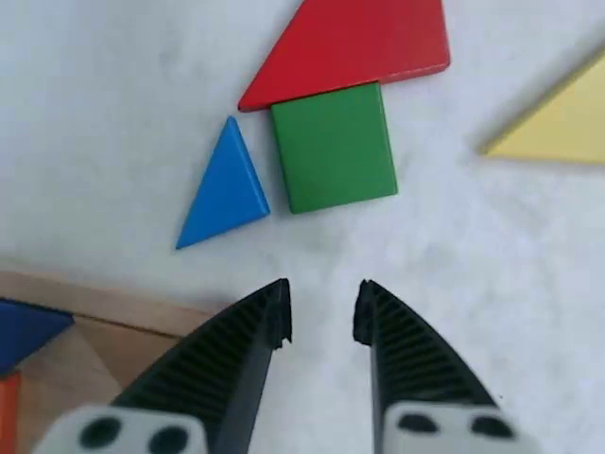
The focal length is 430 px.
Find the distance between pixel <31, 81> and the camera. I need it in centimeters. Roughly 15.9 centimeters
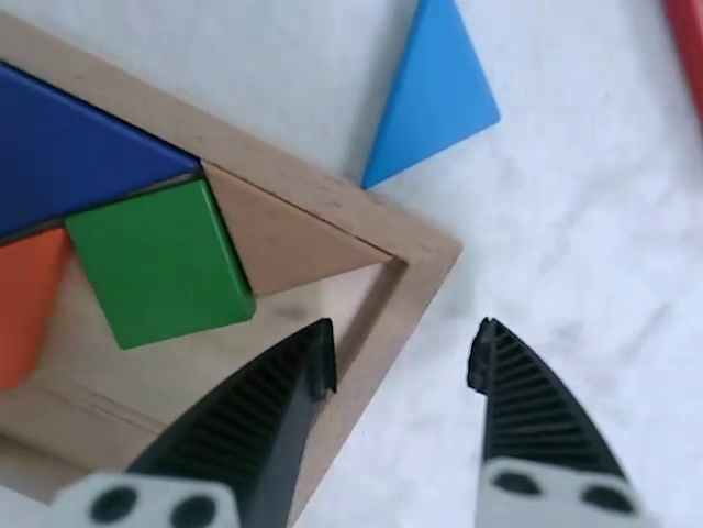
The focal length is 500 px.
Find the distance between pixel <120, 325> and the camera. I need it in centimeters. Roughly 12.7 centimeters
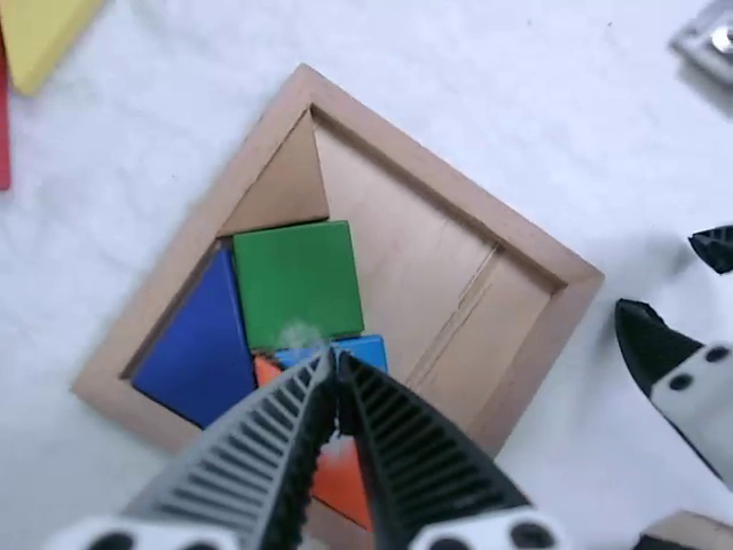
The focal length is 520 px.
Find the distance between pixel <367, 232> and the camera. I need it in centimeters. Roughly 15.4 centimeters
